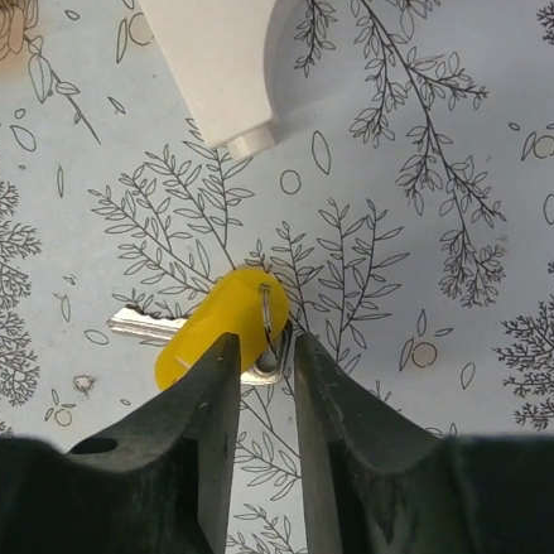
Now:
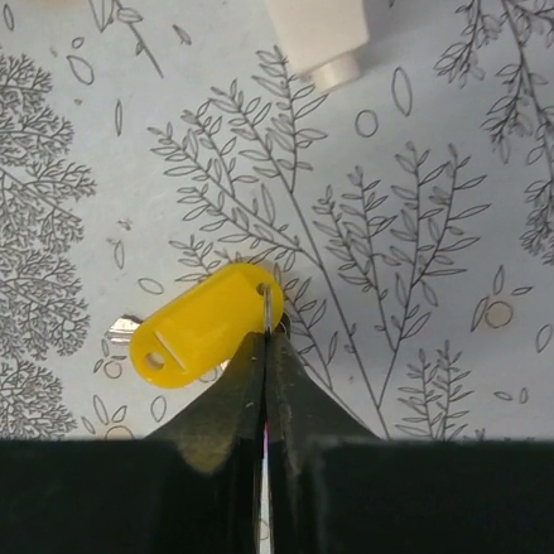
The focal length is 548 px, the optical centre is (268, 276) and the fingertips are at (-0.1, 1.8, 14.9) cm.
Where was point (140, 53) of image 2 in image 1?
[79, 122]
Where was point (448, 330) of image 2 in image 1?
[378, 370]
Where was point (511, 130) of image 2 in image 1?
[423, 185]
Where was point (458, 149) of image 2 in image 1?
[376, 204]
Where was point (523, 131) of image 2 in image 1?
[434, 186]
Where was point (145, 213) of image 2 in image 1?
[88, 269]
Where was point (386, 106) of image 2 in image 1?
[308, 166]
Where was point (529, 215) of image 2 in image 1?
[445, 261]
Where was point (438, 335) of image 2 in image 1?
[369, 375]
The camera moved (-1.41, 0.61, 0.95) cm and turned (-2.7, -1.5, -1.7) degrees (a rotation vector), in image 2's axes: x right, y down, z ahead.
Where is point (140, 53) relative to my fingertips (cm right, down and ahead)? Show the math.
In image 1: (79, 122)
Lens distortion: small
With the camera's turn undone = (79, 122) rotated by (2.7, 1.5, 1.7) degrees = (97, 90)
Shift in x = 97 - 140 = -43 px
Pixels from centre = 97 - 268 = -171 px
Depth = (focal length * move right - pixels from centre * move ahead) / shift = (548 * (-1.41) - (-171) * 0.95) / (-43) = (-772.68 - (-162.45)) / (-43) = -610.23 / (-43) = 14.2 cm
Right of the camera = (x - centre x) * depth / focal length = (140 - 268) * 14.2 / 548 = -3.3 cm
Down from the camera = (y - centre y) * depth / focal length = (53 - 276) * 14.2 / 548 = -5.8 cm
From the fingertips = (right, down, depth) - fingertips = (-3.3, -5.8, 14.2) - (-0.1, 1.8, 14.9) = (-3.2, -7.6, -0.7) cm
Between the fingers? no
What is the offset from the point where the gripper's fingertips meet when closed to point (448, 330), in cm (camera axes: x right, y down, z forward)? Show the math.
In image 1: (378, 370)
Lens distortion: small
With the camera's turn undone = (378, 370) rotated by (2.7, 1.5, 1.7) degrees = (390, 347)
Shift in x = 390 - 448 = -58 px
Pixels from centre = 390 - 268 = 122 px
Depth = (focal length * move right - pixels from centre * move ahead) / shift = (548 * (-1.41) - 122 * 0.95) / (-58) = (-772.68 - 115.9) / (-58) = -888.58 / (-58) = 15.3 cm
Right of the camera = (x - centre x) * depth / focal length = (448 - 268) * 15.3 / 548 = 5.0 cm
Down from the camera = (y - centre y) * depth / focal length = (330 - 276) * 15.3 / 548 = 1.5 cm
From the fingertips = (right, down, depth) - fingertips = (5.0, 1.5, 15.3) - (-0.1, 1.8, 14.9) = (5.1, -0.3, 0.4) cm
Between the fingers? no
